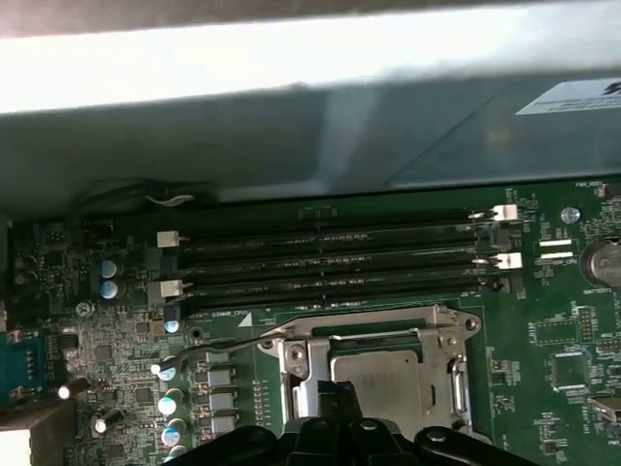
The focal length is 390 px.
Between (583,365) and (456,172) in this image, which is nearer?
(456,172)

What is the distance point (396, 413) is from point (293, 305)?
0.07m

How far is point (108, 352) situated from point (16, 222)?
0.242 ft

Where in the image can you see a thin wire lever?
(228, 342)

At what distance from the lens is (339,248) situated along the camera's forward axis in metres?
0.17

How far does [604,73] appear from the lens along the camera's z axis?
62 mm

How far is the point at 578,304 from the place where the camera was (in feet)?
0.58

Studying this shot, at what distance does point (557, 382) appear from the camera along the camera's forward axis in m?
0.18

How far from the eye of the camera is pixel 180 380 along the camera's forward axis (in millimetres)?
174

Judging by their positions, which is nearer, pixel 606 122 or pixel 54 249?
pixel 606 122

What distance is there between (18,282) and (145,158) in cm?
11.5

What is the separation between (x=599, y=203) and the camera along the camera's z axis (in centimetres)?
18.0

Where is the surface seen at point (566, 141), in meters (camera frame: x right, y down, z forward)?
(0.072, -0.027, 0.107)

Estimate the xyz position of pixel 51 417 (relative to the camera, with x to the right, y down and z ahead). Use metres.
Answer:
(-0.108, 0.075, 0.158)

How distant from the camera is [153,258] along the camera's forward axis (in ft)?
0.57

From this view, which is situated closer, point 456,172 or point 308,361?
point 456,172

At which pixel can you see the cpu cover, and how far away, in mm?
(442, 325), 173 mm

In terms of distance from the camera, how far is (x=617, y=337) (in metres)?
0.18

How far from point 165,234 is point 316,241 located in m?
0.07
